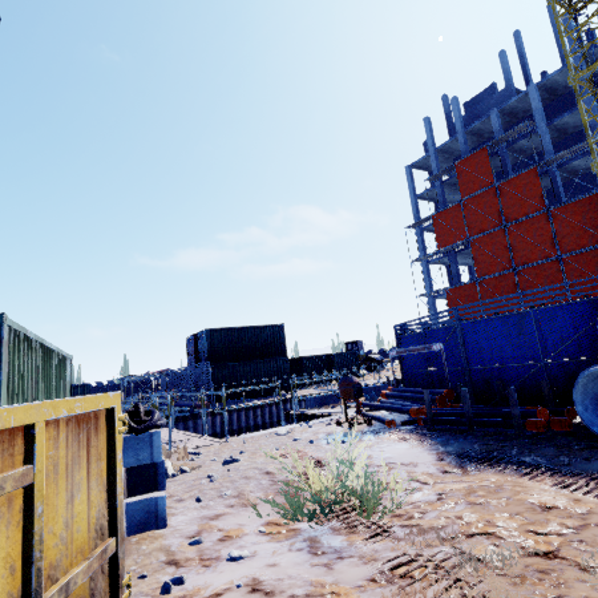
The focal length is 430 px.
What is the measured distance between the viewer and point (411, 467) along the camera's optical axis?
712 centimetres

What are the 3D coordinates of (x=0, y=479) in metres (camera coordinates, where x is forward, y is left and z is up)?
(2.14, 1.39, -0.84)

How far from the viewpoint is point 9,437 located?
7.54 ft

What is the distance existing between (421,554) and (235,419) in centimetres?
2219

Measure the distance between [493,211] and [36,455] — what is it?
40914mm

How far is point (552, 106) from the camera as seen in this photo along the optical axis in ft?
125

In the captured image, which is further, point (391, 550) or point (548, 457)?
point (548, 457)

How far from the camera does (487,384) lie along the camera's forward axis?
9.99 metres

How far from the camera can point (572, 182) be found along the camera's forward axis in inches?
1455

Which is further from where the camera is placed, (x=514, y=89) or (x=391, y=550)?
(x=514, y=89)

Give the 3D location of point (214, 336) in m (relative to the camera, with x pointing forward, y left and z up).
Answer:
(30.79, 5.86, -2.57)

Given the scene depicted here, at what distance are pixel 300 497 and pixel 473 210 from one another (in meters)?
38.6

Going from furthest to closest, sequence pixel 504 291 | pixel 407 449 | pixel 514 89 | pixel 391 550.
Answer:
pixel 514 89 → pixel 504 291 → pixel 407 449 → pixel 391 550

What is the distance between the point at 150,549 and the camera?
497cm

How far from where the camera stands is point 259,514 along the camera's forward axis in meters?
5.79

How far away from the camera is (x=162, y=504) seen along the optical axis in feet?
17.9

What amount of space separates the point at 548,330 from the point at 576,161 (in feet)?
107

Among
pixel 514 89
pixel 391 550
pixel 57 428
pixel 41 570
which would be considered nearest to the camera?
pixel 41 570

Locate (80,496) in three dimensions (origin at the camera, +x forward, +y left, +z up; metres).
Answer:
(2.90, 1.40, -1.26)

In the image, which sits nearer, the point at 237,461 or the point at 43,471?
the point at 43,471

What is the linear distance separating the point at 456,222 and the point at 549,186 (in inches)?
352

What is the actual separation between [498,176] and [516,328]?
132 feet

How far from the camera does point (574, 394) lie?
6.81m
